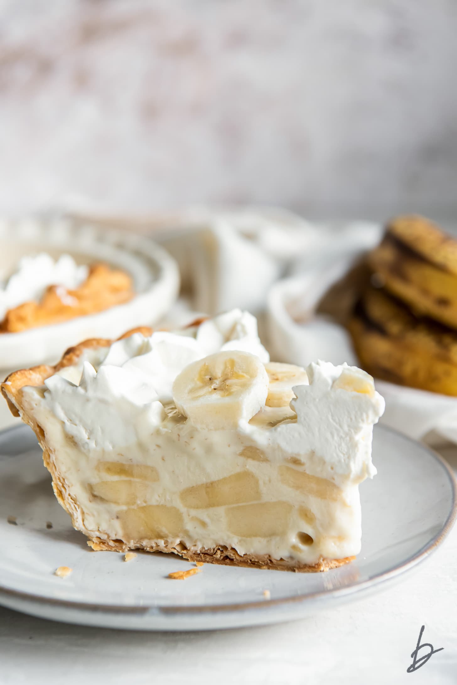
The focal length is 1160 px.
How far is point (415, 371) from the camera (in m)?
0.52
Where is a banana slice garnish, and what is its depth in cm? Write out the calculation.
Pixel: (222, 390)
Opposite edges: (175, 403), (267, 375)
Apparent size = √((267 - 175)² + (403 - 375)²) = 96 px
Real size ≈ 3.0 cm
Depth = focal length · real size / apparent size = 1160 · 3.0 / 96 = 36.2 cm
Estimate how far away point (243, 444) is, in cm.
35.9
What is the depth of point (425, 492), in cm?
38.9
